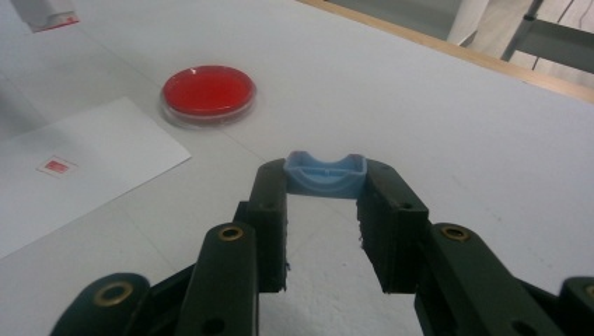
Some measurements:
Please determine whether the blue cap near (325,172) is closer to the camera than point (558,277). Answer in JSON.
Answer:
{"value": true}
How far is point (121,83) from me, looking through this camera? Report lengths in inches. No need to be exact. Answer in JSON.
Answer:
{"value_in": 11}
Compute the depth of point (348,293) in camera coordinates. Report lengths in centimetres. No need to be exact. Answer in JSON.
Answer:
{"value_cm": 16}
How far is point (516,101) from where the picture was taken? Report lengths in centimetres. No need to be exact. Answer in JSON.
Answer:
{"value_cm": 31}
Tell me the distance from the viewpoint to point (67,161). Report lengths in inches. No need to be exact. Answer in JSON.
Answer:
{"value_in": 8}
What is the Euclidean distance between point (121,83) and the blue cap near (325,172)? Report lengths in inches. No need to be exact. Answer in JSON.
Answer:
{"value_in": 10}
